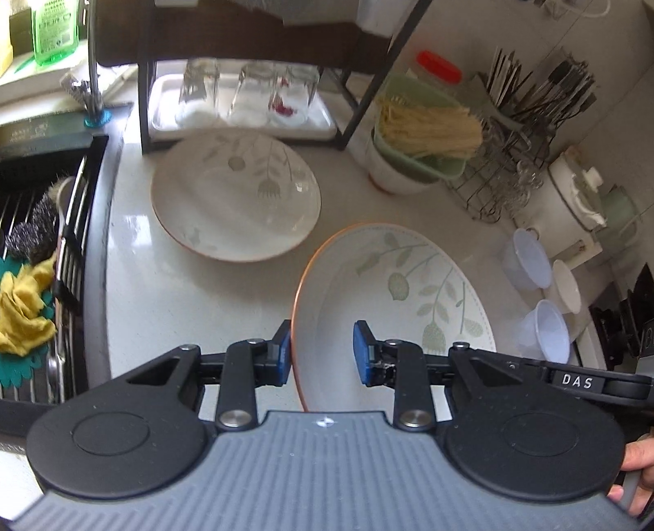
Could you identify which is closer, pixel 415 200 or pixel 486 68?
pixel 415 200

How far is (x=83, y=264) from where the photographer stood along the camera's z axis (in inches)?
9.31

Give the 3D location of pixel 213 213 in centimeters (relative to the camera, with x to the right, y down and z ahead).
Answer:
(-12.3, -4.7, 31.7)

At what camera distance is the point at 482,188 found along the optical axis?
57.7cm

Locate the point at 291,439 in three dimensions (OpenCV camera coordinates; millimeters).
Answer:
(-7, 37, 53)

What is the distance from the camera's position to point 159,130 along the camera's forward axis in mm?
318

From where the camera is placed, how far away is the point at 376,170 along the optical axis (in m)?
0.395

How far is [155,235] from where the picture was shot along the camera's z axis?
0.926 ft

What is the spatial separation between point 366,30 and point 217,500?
40.6 centimetres

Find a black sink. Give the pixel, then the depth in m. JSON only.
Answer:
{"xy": [98, 272], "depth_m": 0.239}

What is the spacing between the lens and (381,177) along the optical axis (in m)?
0.398

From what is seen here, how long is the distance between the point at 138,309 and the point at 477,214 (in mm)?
552

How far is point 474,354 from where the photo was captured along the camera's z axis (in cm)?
9.3

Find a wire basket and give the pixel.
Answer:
(495, 180)

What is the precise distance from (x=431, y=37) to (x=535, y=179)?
12.71 inches

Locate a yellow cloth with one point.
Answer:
(25, 306)

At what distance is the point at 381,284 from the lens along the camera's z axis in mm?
210

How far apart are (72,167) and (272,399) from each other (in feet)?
1.277

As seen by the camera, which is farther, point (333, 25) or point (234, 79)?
point (234, 79)

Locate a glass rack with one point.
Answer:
[245, 106]

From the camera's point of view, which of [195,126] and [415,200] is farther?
[415,200]
